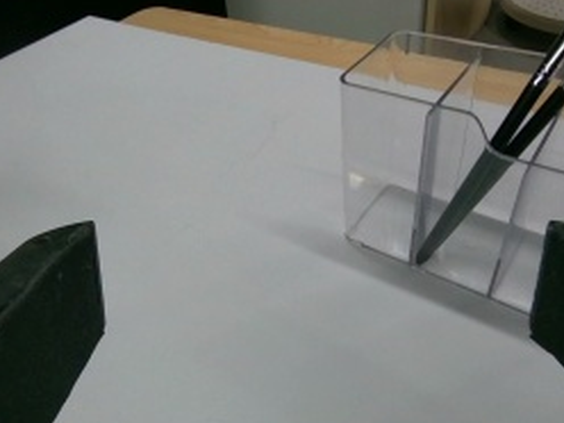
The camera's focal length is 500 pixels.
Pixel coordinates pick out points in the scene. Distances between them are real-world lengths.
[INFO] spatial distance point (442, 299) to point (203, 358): 12.2 centimeters
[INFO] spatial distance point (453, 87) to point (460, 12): 156.2 centimeters
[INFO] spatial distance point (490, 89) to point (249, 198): 15.5 centimeters
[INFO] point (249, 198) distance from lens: 32.3 centimeters
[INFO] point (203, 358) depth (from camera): 23.9 centimeters
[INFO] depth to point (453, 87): 21.5 centimeters
